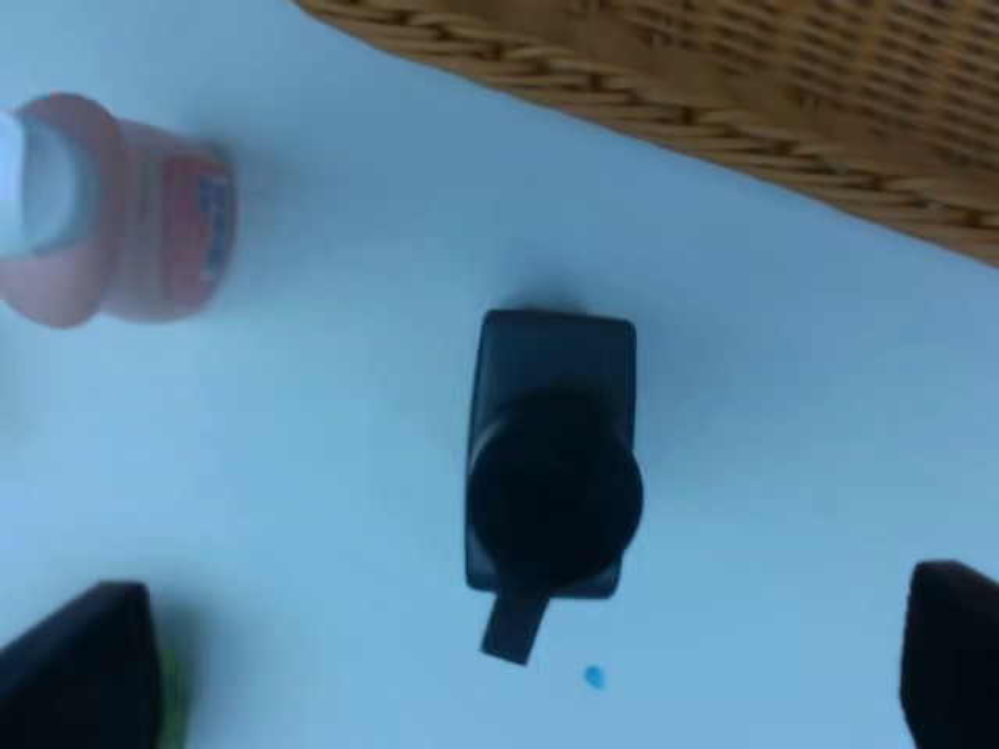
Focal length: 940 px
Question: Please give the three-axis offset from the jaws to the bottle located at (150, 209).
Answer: left by 9.6 centimeters, up by 2.1 centimeters, forward by 14.9 centimeters

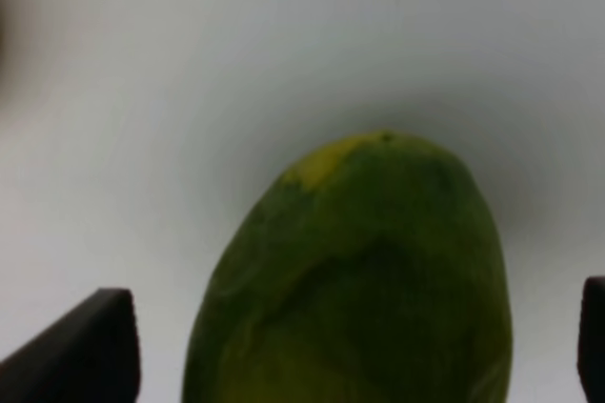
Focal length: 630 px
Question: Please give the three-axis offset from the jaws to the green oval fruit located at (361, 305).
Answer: left by 0.1 centimeters, up by 1.1 centimeters, back by 1.2 centimeters

